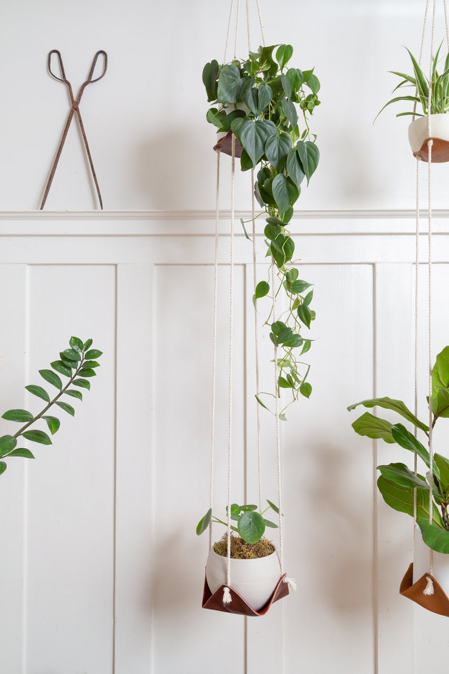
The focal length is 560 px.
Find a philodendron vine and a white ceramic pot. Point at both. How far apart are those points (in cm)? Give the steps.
Philodendron vine: pixel (278, 174), depth ≈ 89.0 cm
White ceramic pot: pixel (246, 576), depth ≈ 86.8 cm
Gap across the image ≈ 63.4 cm
Depth gap = 89.0 − 86.8 = 2.2 cm
Straight-line distance = √(gap across the image² + depth gap²) = √(63.4² + 2.2²) = 63.4 cm
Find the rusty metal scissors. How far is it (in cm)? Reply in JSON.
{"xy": [71, 114], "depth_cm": 109.8}
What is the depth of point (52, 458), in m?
1.078
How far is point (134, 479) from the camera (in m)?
1.066
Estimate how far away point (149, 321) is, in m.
1.080
